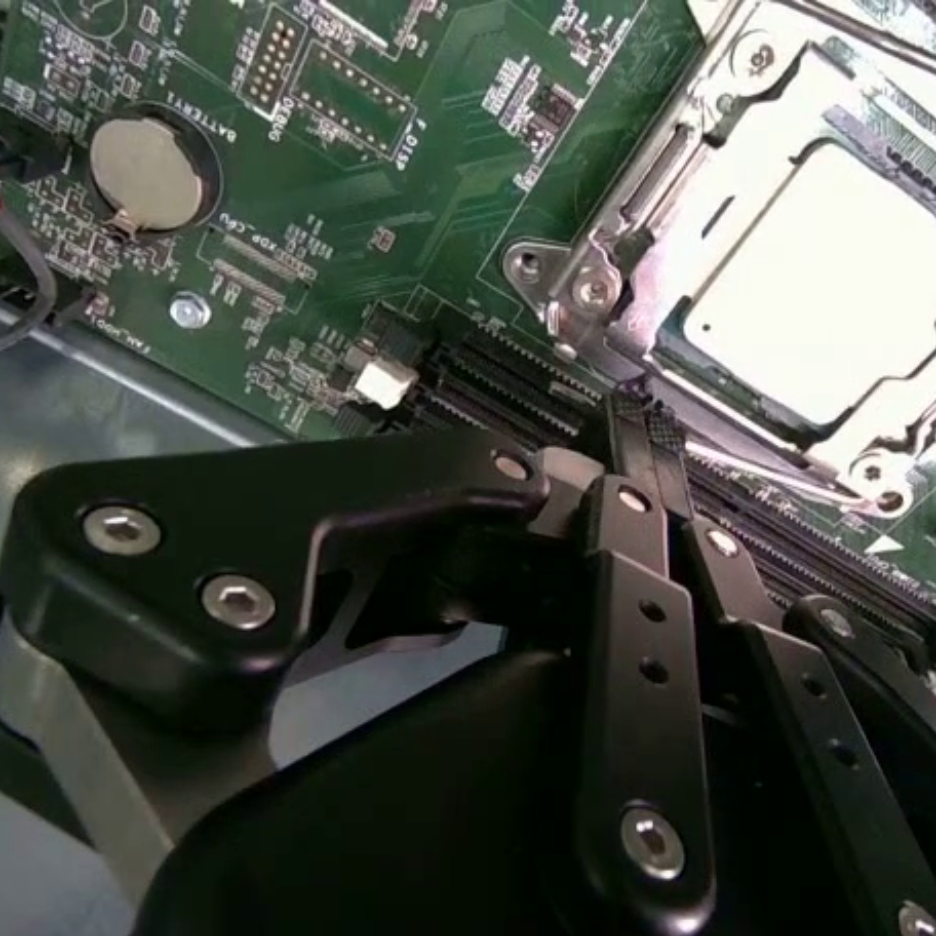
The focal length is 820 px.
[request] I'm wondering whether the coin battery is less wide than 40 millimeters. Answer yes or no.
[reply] Yes.
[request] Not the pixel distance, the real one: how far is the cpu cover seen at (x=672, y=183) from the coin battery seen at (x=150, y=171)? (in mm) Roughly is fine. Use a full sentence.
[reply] The 3D distance between the cpu cover and the coin battery comes to 92 millimeters.
